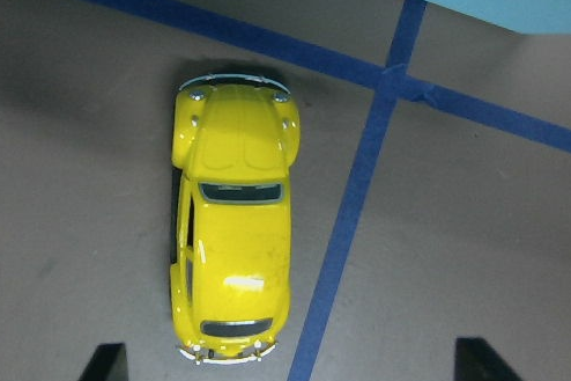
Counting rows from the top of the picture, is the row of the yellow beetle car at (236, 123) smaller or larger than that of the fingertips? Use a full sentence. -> The row number is smaller for the yellow beetle car at (236, 123).
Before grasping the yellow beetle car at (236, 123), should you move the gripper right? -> No.
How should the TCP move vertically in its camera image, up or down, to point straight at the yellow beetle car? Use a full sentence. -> Per the wrist feed, pointing the jaws at the yellow beetle car needs a move up.
